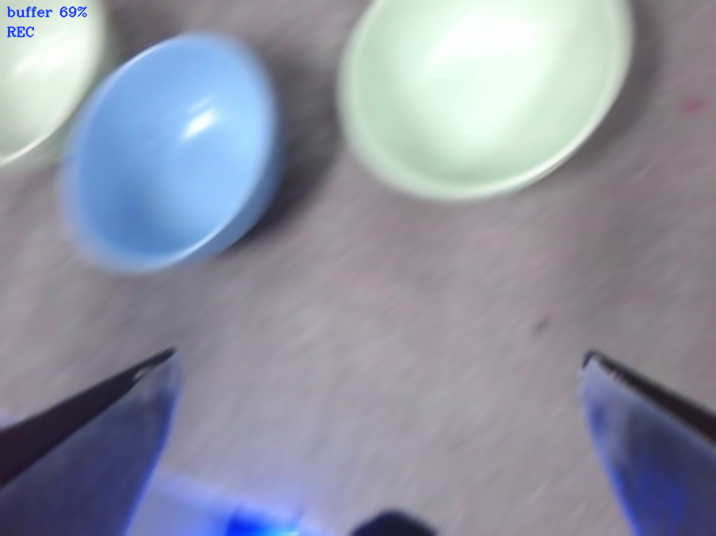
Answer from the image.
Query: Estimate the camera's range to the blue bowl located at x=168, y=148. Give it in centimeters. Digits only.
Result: 39.9
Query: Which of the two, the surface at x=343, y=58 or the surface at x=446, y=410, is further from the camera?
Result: surface at x=343, y=58
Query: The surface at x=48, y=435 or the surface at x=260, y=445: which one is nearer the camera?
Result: surface at x=48, y=435
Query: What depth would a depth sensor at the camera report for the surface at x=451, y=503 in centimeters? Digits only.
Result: 29.4
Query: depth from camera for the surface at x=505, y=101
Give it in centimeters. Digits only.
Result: 32.6
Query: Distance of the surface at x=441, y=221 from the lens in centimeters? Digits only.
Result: 32.7
